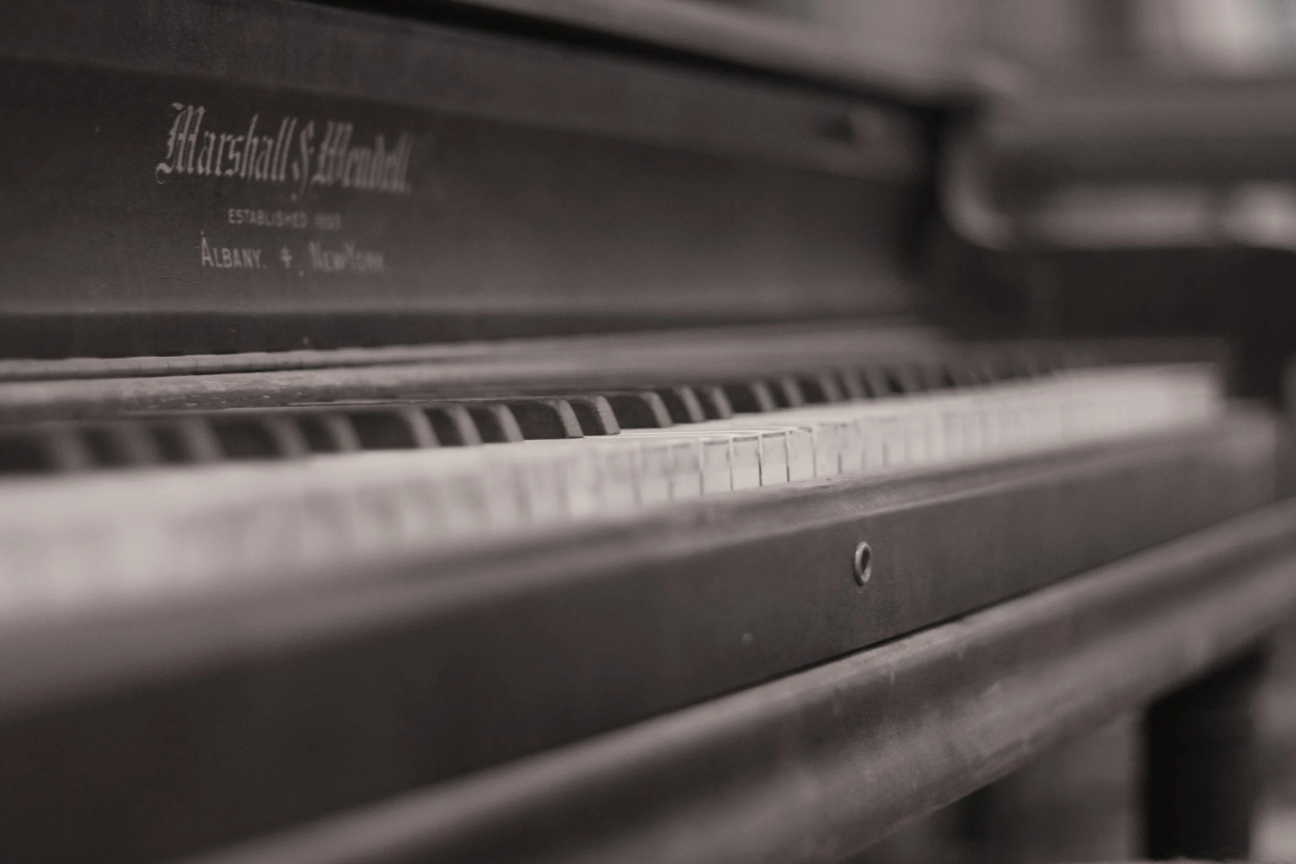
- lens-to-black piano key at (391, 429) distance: 1.5 m
